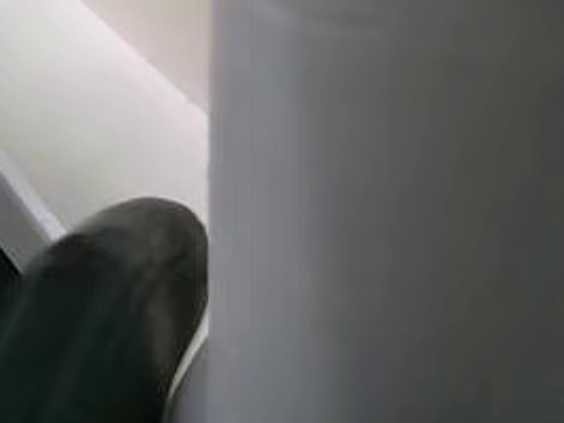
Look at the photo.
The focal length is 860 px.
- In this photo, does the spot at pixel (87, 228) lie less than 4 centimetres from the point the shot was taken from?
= no
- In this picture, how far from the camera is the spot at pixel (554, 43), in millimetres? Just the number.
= 46
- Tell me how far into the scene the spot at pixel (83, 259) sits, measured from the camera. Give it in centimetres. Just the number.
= 7.4
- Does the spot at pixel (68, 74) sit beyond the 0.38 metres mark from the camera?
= no
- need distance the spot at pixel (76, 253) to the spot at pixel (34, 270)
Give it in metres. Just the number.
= 0.004
